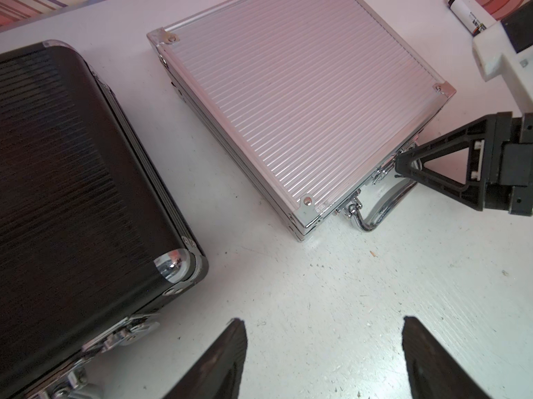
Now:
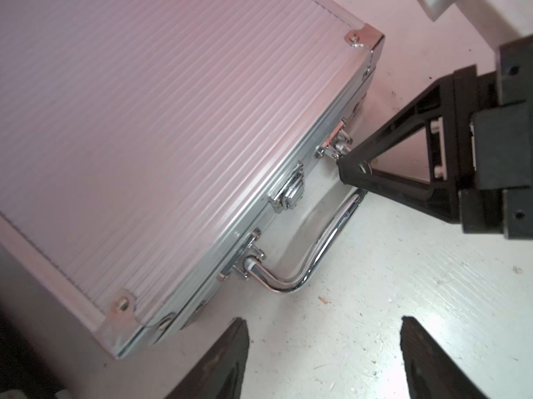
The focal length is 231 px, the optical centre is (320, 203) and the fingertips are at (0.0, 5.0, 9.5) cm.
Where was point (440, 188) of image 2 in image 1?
[474, 185]
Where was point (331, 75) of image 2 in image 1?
[421, 104]
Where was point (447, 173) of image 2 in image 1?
[480, 176]
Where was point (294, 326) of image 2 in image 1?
[351, 264]
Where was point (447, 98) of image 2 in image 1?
[490, 128]
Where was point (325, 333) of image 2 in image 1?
[371, 275]
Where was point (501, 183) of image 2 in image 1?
[512, 182]
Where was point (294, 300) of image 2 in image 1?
[353, 248]
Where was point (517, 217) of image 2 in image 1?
[517, 201]
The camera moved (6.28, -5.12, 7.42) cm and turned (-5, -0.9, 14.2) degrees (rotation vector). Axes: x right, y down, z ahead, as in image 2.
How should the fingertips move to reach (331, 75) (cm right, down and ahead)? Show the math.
Match in image 1: (421, 104)
Lens distortion: small
Corrected for the turn = (421, 104) rotated by (5, 0.9, -14.2) degrees = (399, 55)
Shift in x = 399 - 331 = 68 px
Pixels from centre = 399 - 320 = 79 px
Depth = (focal length * move right - pixels from centre * move ahead) / shift = (231 * 6.28 - 79 * 7.42) / 68 = (1450.68 - 586.18) / 68 = 864.5 / 68 = 12.7 cm
Right of the camera ≈ 0.6 cm
Down from the camera ≈ -6.6 cm
From the fingertips = (right, down, depth) - fingertips = (0.6, -6.6, 12.7) - (0.0, 5.0, 9.5) = (0.6, -11.6, 3.2) cm
Would the fingertips close on that exact spot? no
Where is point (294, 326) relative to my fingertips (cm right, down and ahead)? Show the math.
Match in image 1: (351, 264)
Lens distortion: small
Corrected for the turn = (351, 264) rotated by (5, 0.9, -14.2) degrees = (365, 234)
Shift in y = 234 - 326 = -92 px
Pixels from centre = 234 - 203 = 31 px
Depth = (focal length * move down - pixels from centre * move ahead) / shift = (231 * (-5.12) - 31 * 7.42) / (-92) = (-1182.72 - 230.02) / (-92) = -1412.74 / (-92) = 15.4 cm
Right of the camera ≈ -1.7 cm
Down from the camera ≈ 7.6 cm
From the fingertips = (right, down, depth) - fingertips = (-1.7, 7.6, 15.4) - (0.0, 5.0, 9.5) = (-1.7, 2.6, 5.9) cm
Would the fingertips close on that exact spot? no
